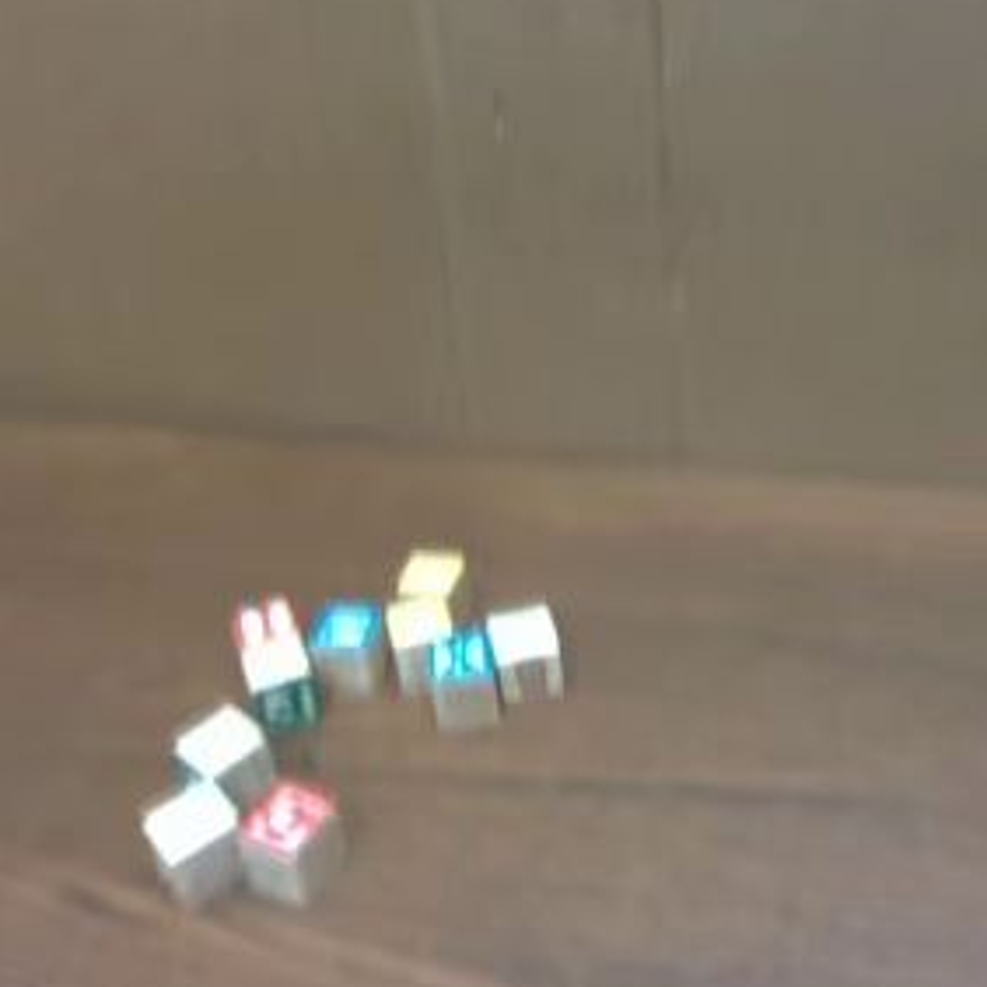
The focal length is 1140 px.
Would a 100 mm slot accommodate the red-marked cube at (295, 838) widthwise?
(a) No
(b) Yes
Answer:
b
